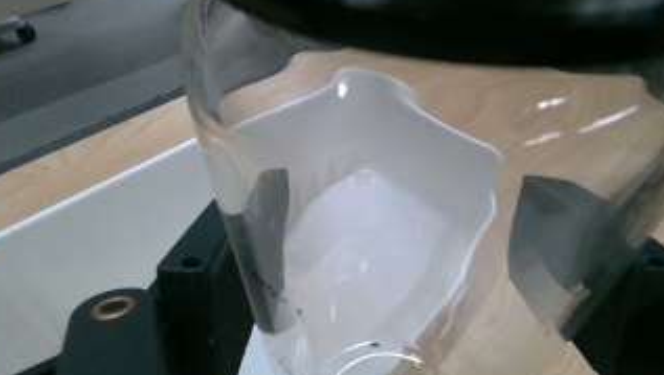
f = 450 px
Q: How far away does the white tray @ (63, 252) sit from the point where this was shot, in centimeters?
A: That's 21.8 centimeters.
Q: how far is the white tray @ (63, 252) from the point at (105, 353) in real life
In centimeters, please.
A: roughly 18.9 centimeters
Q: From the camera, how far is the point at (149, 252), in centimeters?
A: I'd estimate 25.2 centimeters.
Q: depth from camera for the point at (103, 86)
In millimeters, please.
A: Approximately 1515 millimeters.
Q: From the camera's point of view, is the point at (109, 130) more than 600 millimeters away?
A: No.
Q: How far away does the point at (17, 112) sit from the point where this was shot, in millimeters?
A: 1417 millimeters from the camera.
